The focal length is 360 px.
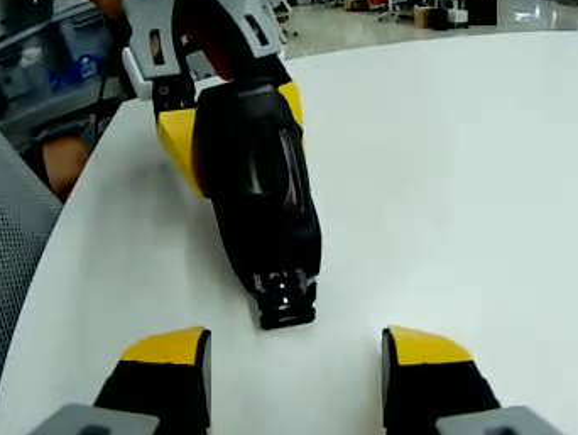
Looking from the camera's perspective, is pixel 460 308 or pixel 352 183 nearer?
pixel 460 308

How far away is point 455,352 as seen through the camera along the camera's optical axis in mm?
91

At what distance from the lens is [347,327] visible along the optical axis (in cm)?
15.0

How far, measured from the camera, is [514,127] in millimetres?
262

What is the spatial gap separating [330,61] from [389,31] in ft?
12.981

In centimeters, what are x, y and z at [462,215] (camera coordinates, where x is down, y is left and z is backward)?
(0.2, -10.1, -19.2)

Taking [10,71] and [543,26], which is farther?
[543,26]

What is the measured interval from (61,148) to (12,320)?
2.907ft

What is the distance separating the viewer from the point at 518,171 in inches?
8.43

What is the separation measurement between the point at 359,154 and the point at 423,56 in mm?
299

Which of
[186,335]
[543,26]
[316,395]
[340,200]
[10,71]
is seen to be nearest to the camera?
[186,335]

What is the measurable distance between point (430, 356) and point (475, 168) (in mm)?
175

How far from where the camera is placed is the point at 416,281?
0.163m

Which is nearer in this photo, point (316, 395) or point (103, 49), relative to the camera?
point (316, 395)

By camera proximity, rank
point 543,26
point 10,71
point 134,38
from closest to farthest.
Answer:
1. point 134,38
2. point 10,71
3. point 543,26

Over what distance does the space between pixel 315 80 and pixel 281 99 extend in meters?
0.287

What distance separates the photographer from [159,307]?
0.564 ft

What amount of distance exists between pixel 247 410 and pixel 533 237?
16.7 cm

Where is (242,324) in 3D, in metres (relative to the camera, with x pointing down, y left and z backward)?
(0.050, 0.021, -0.160)

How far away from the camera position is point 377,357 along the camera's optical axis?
13.6 cm

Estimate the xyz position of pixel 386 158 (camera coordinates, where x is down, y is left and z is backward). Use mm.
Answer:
(-42, -71, -252)

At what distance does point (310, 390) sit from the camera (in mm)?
129

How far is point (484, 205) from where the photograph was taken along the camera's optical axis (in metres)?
0.194
